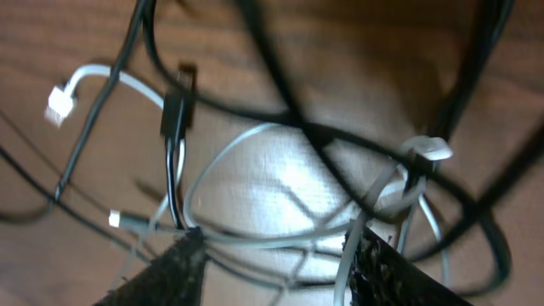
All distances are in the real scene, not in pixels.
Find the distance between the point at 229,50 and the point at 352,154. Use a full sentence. The estimated distance from the point at 352,154 to the point at 229,50 is 8.4cm.
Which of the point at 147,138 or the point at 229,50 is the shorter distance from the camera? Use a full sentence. Depth-wise, of the point at 147,138 and the point at 229,50, the nearer is the point at 229,50.
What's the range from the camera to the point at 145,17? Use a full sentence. In camera coordinates, the point at 145,17 has a depth of 14.9cm.
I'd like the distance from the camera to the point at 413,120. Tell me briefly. From the lens, the point at 413,120 is about 13.1cm away.
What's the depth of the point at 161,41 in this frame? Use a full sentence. The camera's distance to the point at 161,41 comes out to 15.2cm.
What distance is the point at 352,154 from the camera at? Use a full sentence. In camera coordinates, the point at 352,154 has a depth of 14.5cm.
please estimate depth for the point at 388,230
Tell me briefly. The depth of the point at 388,230 is 15.5cm.
